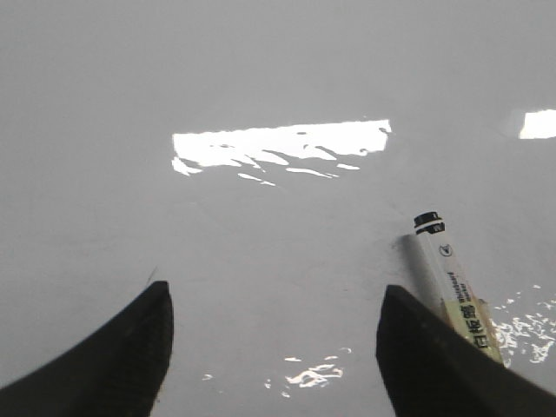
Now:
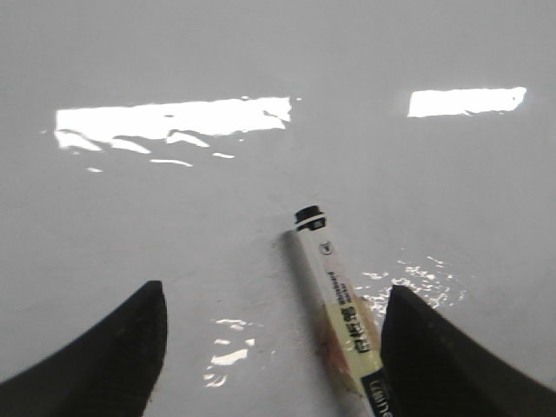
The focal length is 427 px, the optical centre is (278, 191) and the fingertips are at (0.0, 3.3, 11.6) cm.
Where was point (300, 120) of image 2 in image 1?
[414, 136]
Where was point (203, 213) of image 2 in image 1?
[331, 215]
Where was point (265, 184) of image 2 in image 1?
[384, 192]
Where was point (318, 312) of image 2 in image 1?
[436, 310]
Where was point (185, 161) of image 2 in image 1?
[316, 170]
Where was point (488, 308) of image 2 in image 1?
out of view
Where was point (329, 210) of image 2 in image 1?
[446, 218]
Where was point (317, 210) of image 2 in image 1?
[436, 216]
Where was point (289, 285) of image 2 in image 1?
[408, 283]
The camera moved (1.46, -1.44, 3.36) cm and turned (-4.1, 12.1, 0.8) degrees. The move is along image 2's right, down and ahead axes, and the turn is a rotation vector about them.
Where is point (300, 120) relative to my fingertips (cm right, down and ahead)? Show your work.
Same point in image 1: (414, 136)
Lens distortion: small
Corrected for the turn = (414, 136) rotated by (4.1, -12.1, -0.8) degrees = (320, 106)
Disparity in x = 320 - 300 = 20 px
Pixels from centre = 320 - 278 = 42 px
Depth = (focal length * move right - pixels from centre * move ahead) / disparity = (427 * 1.46 - 42 * 3.36) / 20 = (623.42 - 141.12) / 20 = 482.3 / 20 = 24.1 cm
Right of the camera = (x - centre x) * depth / focal length = (300 - 278) * 24.1 / 427 = 1.2 cm
Down from the camera = (y - centre y) * depth / focal length = (120 - 191) * 24.1 / 427 = -4.0 cm
From the fingertips = (right, down, depth) - fingertips = (1.2, -4.0, 24.1) - (0.0, 3.3, 11.6) = (1.2, -7.3, 12.5) cm
Between the fingers? no
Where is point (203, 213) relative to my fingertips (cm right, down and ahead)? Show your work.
Same point in image 1: (331, 215)
Lens distortion: small
Corrected for the turn = (331, 215) rotated by (4.1, -12.1, -0.8) degrees = (241, 184)
Disparity in x = 241 - 203 = 38 px
Pixels from centre = 241 - 278 = -37 px
Depth = (focal length * move right - pixels from centre * move ahead) / disparity = (427 * 1.46 - (-37) * 3.36) / 38 = (623.42 - (-124.32)) / 38 = 747.74 / 38 = 19.7 cm
Right of the camera = (x - centre x) * depth / focal length = (203 - 278) * 19.7 / 427 = -3.5 cm
Down from the camera = (y - centre y) * depth / focal length = (213 - 191) * 19.7 / 427 = 1.0 cm
From the fingertips = (right, down, depth) - fingertips = (-3.5, 1.0, 19.7) - (0.0, 3.3, 11.6) = (-3.5, -2.3, 8.1) cm
Between the fingers? no
